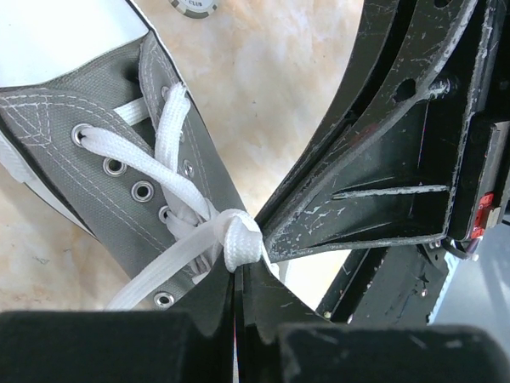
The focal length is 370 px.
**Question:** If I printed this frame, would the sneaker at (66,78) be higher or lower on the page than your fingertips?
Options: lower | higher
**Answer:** higher

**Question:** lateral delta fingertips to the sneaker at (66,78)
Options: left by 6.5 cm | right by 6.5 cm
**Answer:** left by 6.5 cm

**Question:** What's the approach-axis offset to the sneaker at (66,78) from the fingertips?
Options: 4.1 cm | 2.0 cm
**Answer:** 4.1 cm

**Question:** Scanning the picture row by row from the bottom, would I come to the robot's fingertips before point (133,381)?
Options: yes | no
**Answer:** no

